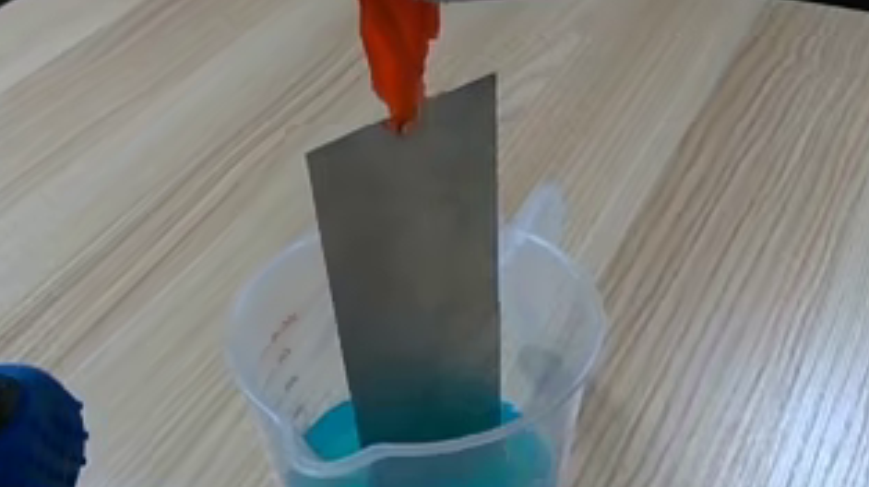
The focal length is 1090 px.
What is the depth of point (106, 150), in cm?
50.9
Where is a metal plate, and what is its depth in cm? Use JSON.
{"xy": [402, 200], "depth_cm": 22.4}
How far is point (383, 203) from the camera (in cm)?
22.3
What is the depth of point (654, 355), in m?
0.385
